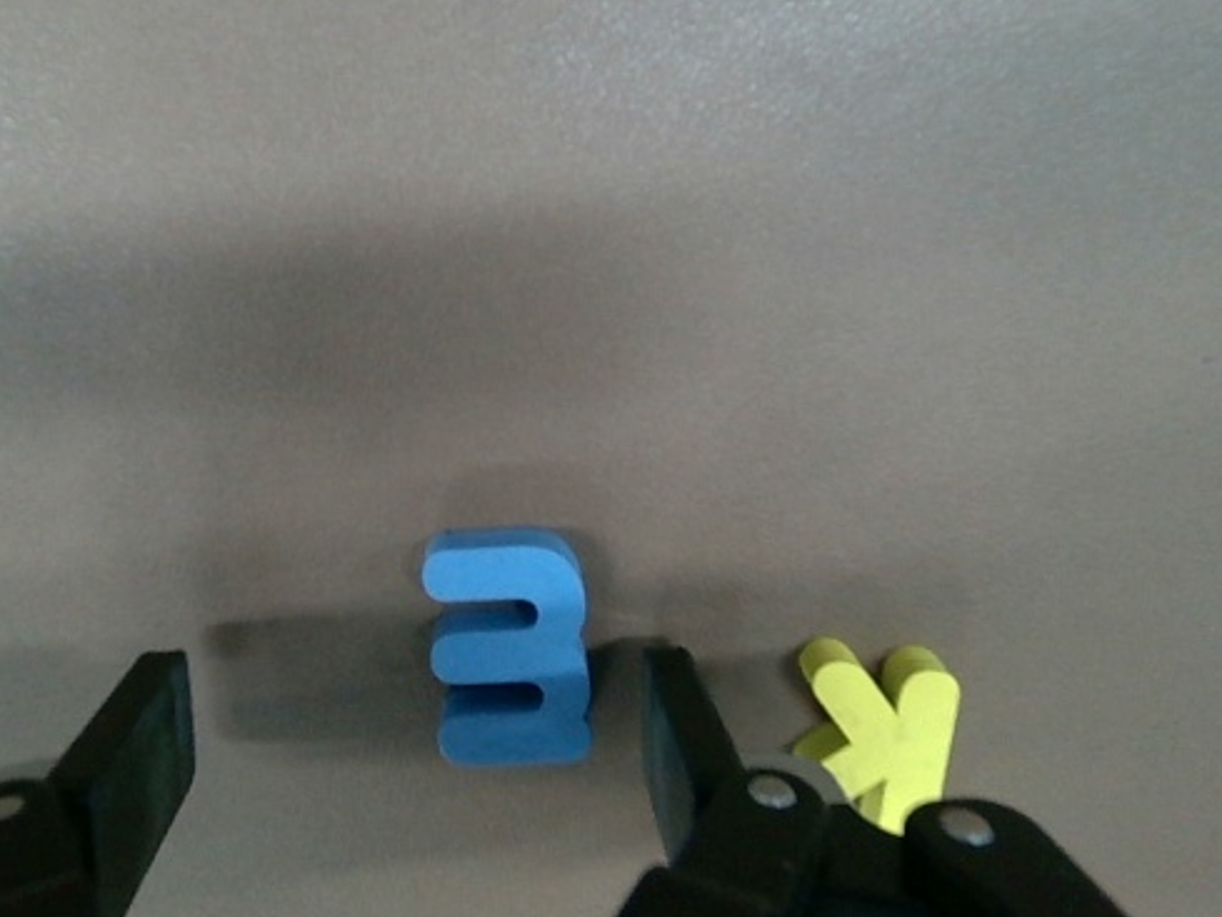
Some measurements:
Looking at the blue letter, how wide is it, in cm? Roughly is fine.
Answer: 2 centimeters
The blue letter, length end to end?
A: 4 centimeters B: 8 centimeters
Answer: A
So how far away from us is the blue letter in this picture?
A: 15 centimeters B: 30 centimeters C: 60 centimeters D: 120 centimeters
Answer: A
